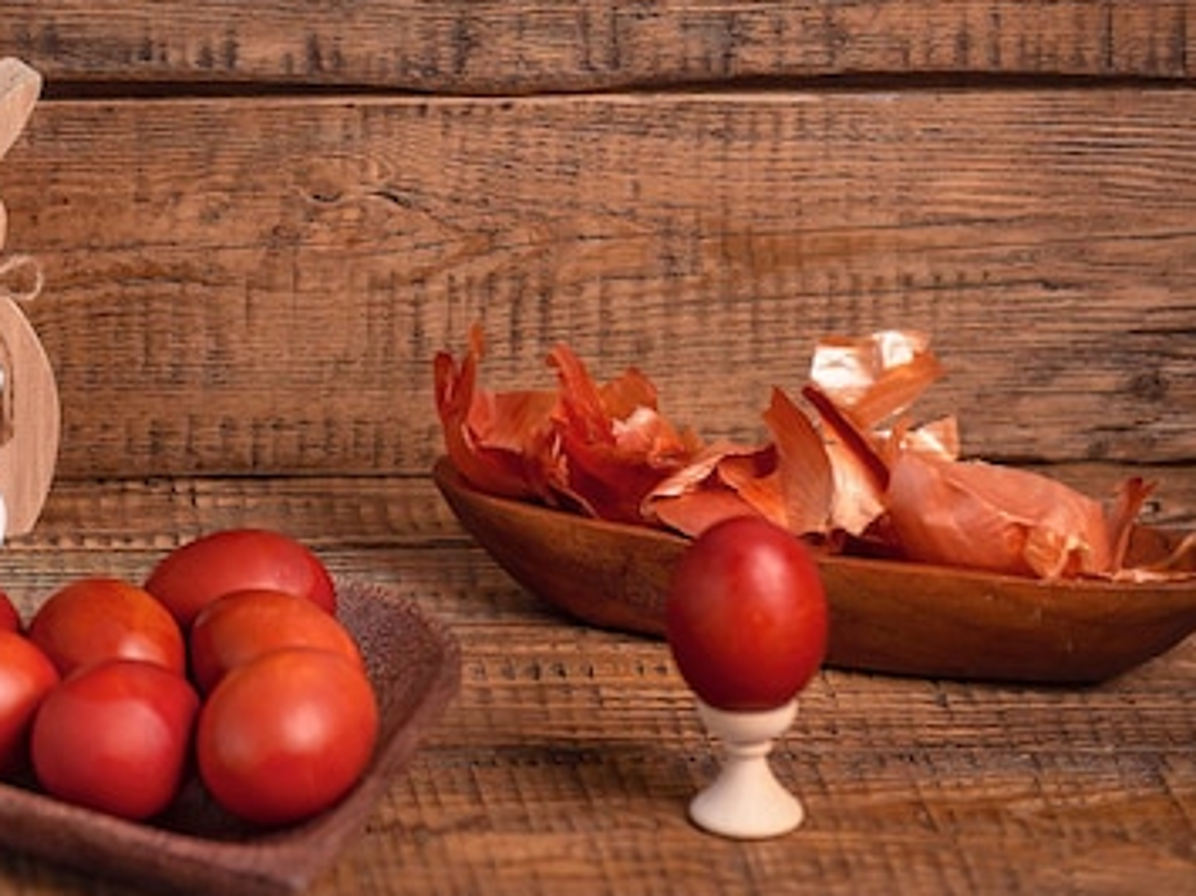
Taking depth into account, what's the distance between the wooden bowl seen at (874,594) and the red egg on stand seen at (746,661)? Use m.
approximately 0.131 m

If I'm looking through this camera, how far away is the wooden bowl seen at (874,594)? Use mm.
approximately 1358 mm

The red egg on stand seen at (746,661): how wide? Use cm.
approximately 4.4 cm

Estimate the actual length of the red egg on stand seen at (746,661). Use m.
approximately 0.095 m

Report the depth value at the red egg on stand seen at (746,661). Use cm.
approximately 124.0 cm

